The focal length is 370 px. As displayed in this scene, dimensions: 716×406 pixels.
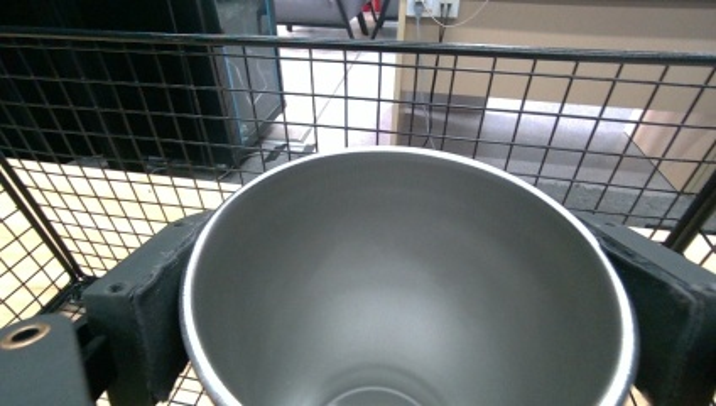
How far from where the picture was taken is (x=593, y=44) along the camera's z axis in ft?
3.951

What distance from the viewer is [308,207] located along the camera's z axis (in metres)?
0.094

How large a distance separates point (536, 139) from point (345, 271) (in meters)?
1.952

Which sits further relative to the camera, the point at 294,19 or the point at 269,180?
the point at 294,19

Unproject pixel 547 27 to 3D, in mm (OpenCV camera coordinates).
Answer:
(625, -572, 1194)

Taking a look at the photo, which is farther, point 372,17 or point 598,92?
point 372,17

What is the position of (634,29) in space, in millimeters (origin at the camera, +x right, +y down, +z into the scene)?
(884, -552, 1163)

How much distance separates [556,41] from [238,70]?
3.772 feet

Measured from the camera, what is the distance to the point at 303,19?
292.4 centimetres

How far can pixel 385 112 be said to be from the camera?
205.6 cm

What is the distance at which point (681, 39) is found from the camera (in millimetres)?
1161

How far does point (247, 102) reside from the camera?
154.1 centimetres

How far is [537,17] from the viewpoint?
1181 mm

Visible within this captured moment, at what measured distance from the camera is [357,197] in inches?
3.84

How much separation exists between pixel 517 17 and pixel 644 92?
1.751ft

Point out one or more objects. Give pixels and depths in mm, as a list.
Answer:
- steel cup (406, 279): 109 mm

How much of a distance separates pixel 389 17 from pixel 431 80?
2238 millimetres

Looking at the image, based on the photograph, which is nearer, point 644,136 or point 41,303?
point 41,303
